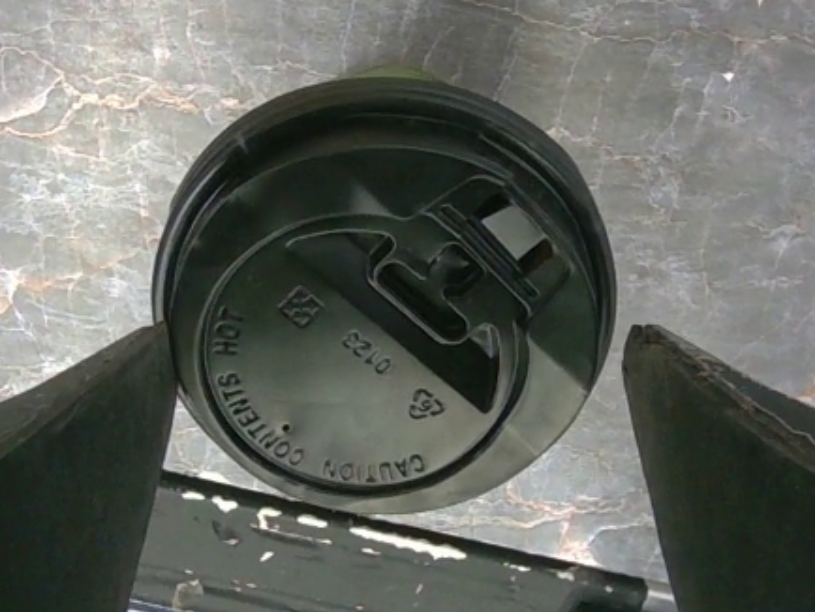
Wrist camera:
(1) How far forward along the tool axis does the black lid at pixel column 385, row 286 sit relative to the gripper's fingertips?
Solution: 0.005 m
